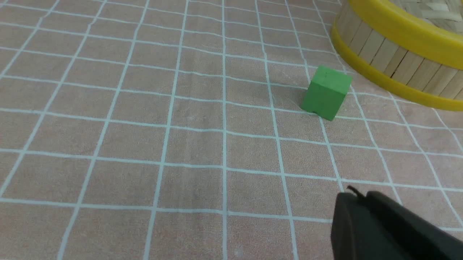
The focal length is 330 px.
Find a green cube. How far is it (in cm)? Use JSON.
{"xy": [326, 93], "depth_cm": 30.7}
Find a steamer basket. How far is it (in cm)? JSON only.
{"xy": [394, 65], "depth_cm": 36.2}
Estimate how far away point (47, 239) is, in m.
0.194
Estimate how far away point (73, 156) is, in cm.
23.7
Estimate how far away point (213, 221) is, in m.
0.223
